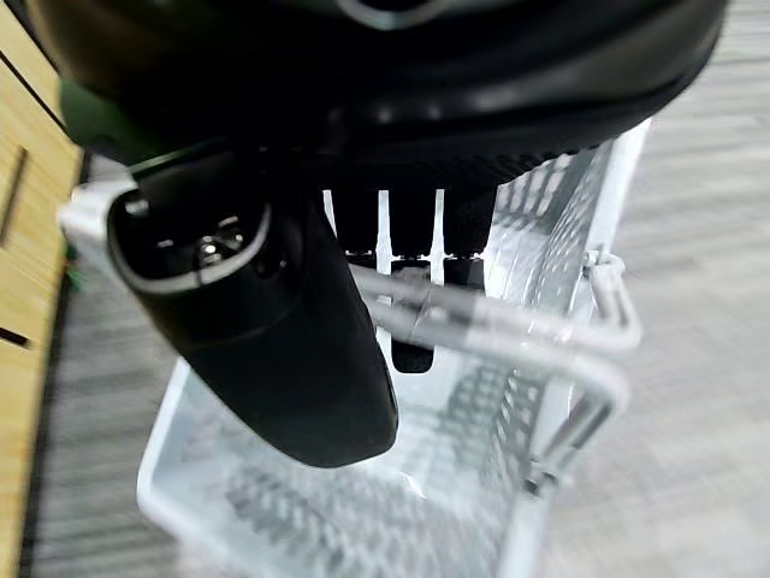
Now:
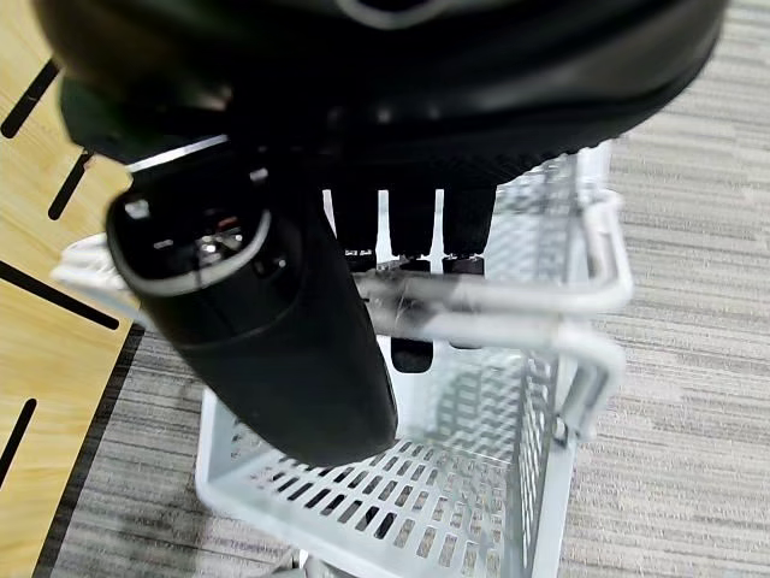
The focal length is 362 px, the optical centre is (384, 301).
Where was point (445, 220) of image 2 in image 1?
on the gripper
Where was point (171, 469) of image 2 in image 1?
[116, 477]
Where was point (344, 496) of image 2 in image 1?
hidden
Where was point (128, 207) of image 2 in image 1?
on the gripper
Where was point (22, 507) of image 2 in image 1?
out of view
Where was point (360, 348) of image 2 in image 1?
on the gripper
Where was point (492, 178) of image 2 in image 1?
on the gripper
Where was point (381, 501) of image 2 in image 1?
hidden
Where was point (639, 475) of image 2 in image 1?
hidden
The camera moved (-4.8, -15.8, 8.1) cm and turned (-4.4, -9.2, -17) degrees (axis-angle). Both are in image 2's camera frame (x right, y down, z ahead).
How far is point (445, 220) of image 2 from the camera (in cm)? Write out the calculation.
Same point in image 1: it moves with the camera, so can't triangulate
Estimated depth: about 11.3 cm
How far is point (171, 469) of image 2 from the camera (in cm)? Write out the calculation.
Same point in image 1: (116, 477)
Lens distortion: small
With the camera's turn undone = (116, 477) rotated by (4.4, 9.2, 17) degrees = (172, 362)
Parallax in y = 362 - 469 = -107 px
Pixels from centre = 362 - 301 = 61 px
Depth = (focal length * move down - pixels from centre * move ahead) / parallax = (362 * (-15.8) - 61 * 8.1) / (-107) = (-5719.6 - 494.1) / (-107) = -6213.7 / (-107) = 58.1 cm
